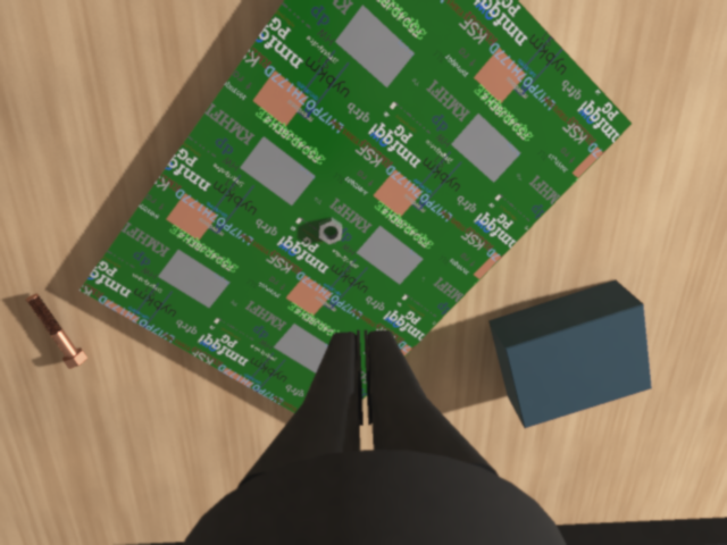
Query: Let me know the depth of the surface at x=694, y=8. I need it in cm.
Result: Close to 23.5 cm.
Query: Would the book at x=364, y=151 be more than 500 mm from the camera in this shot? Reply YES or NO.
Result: NO.
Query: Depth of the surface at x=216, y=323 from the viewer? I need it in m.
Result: The depth is 0.265 m.
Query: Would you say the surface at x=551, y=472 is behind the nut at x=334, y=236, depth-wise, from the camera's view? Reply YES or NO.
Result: YES.
